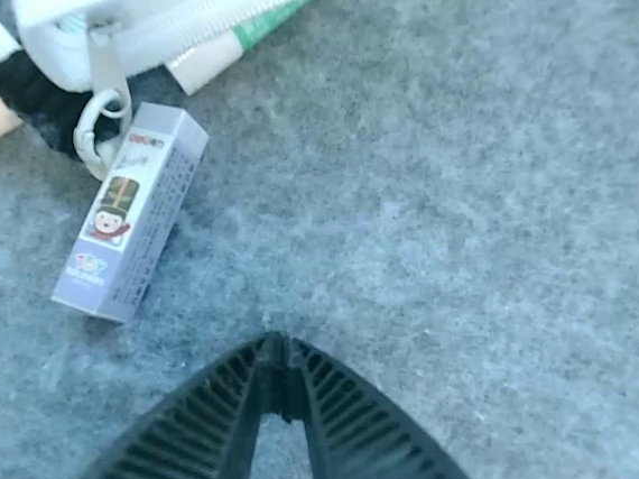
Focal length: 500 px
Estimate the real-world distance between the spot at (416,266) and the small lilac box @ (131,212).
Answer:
3.1 in
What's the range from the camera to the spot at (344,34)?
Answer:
6.3 in
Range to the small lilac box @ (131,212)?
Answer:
5.2 in
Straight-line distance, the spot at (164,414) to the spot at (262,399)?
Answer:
1.1 in
